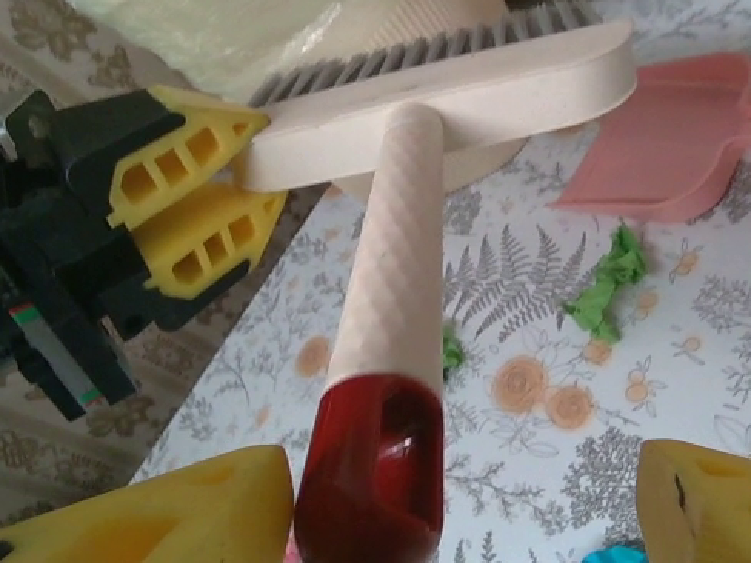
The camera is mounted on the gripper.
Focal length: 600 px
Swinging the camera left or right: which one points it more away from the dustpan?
Left
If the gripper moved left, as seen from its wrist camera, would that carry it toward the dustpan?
No
